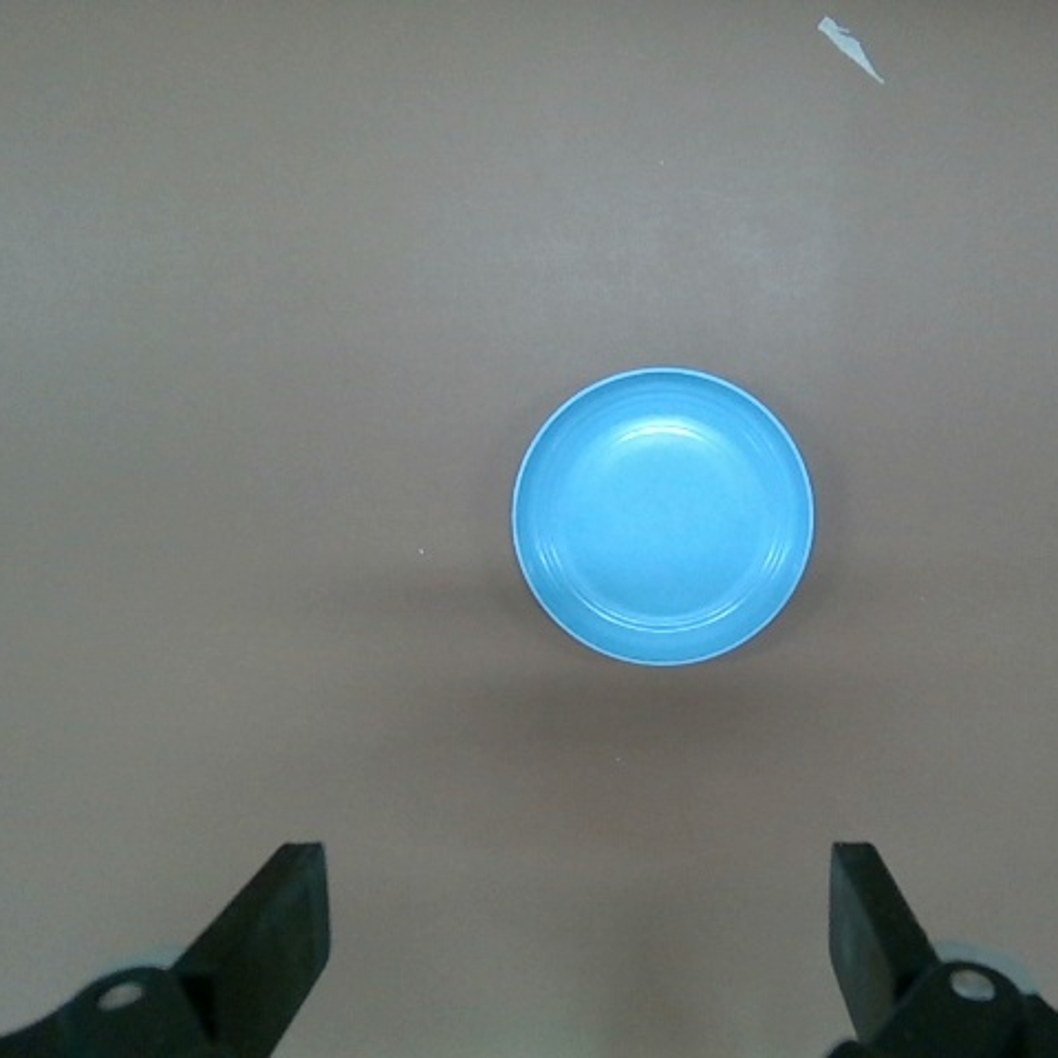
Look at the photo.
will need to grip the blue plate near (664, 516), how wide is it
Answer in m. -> 0.198 meters
